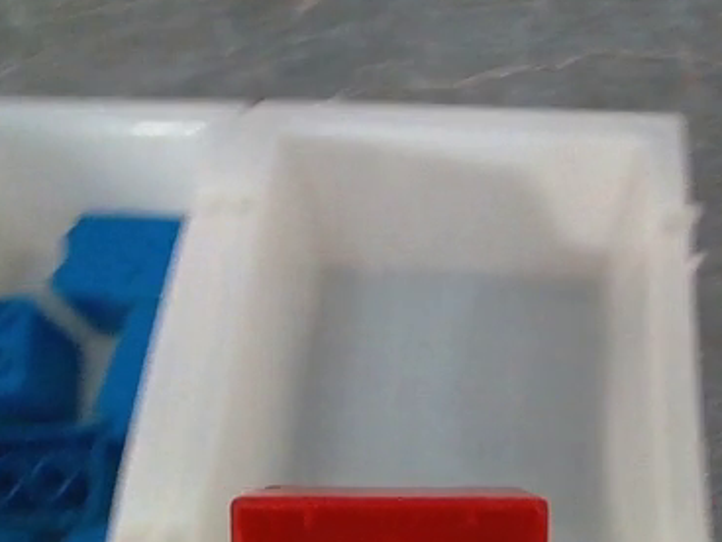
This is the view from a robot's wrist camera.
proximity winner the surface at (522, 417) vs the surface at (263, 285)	surface at (263, 285)
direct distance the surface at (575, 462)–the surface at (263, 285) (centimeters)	11.4
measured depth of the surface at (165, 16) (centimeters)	36.7
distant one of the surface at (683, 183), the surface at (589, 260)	surface at (589, 260)
